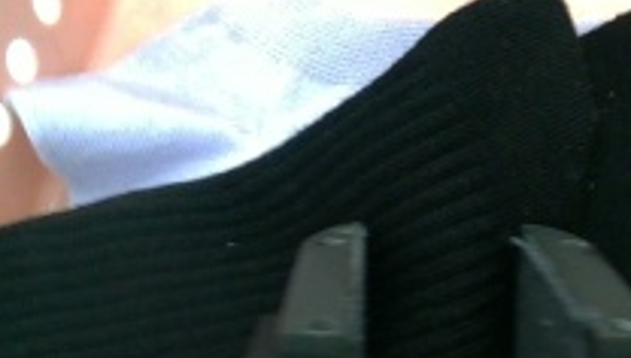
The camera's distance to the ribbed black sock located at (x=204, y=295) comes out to 4.0 inches.
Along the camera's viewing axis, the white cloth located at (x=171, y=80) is 6.1 inches out.
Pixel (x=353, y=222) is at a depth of 3.9 inches.
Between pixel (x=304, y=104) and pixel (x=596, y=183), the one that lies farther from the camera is pixel (x=304, y=104).
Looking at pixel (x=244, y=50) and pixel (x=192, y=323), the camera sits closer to pixel (x=192, y=323).
